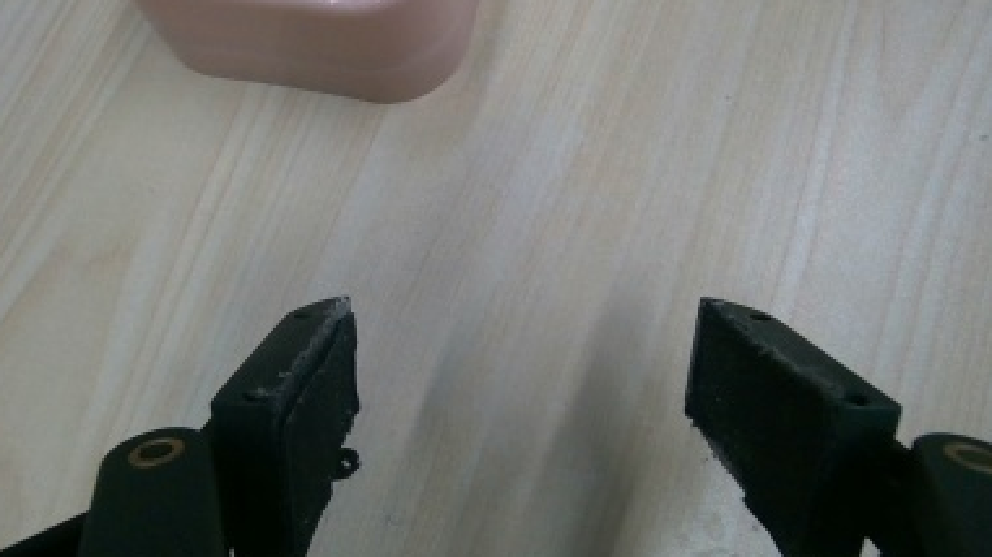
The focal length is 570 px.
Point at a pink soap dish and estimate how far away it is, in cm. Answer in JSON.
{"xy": [368, 45], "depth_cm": 12.7}
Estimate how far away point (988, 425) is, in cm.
12.2
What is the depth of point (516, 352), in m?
0.132
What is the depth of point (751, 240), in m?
0.133
